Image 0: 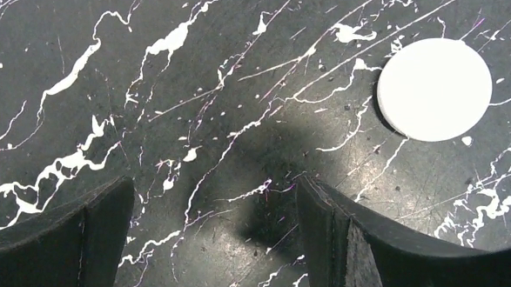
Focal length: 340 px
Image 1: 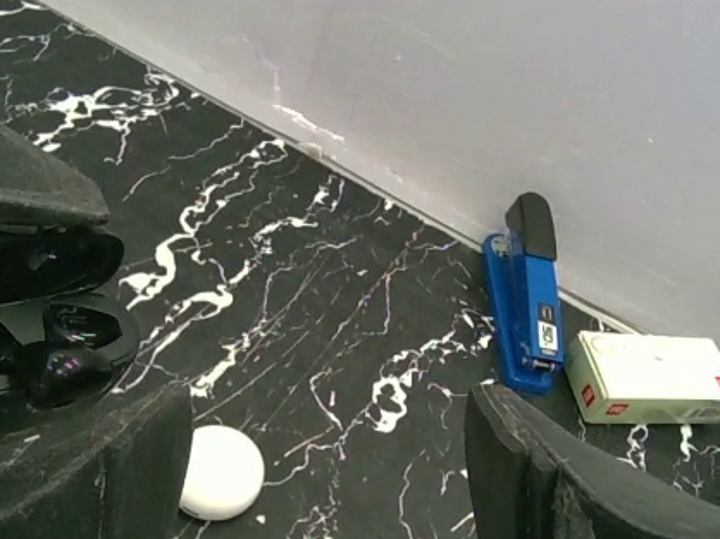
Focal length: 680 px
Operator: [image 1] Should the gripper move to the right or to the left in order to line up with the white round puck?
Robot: left
